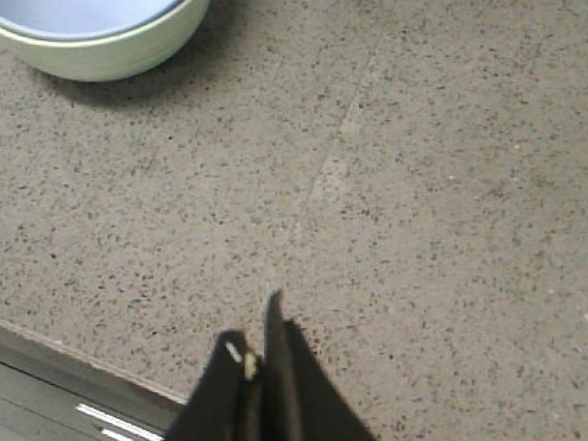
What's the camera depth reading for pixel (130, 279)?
Roughly 31.3 cm.
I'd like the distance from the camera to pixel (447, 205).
Roughly 33.4 cm.
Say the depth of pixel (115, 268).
Roughly 31.6 cm.
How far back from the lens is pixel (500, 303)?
Roughly 30.9 cm.
